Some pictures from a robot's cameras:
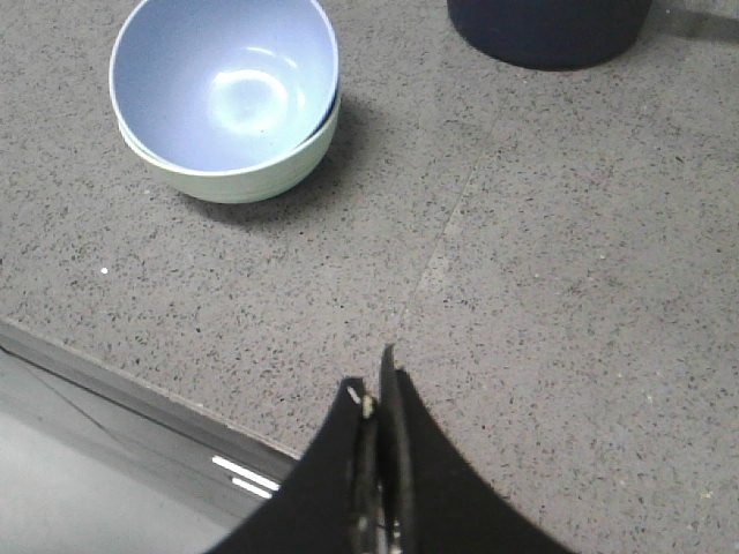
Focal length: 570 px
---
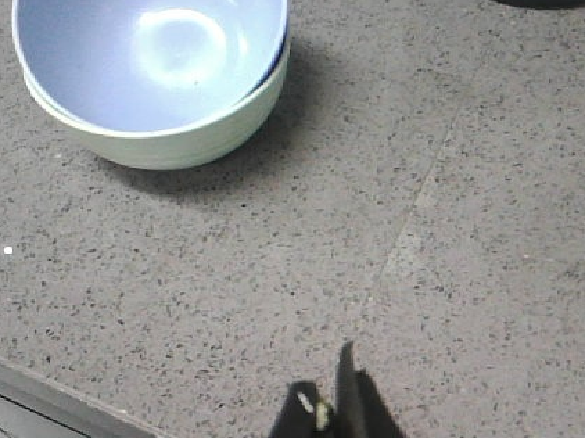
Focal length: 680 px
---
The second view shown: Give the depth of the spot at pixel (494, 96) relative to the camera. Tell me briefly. 389 mm or so.
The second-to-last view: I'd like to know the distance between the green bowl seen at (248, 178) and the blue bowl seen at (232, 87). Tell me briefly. Roughly 97 mm in a straight line.
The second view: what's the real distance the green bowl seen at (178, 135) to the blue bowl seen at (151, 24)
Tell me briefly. Around 101 mm, point to point.
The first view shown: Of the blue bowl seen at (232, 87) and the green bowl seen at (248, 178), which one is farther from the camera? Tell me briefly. The blue bowl, I'd say.
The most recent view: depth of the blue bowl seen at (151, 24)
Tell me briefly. Roughly 383 mm.
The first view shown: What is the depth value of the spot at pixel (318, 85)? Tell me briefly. Roughly 353 mm.
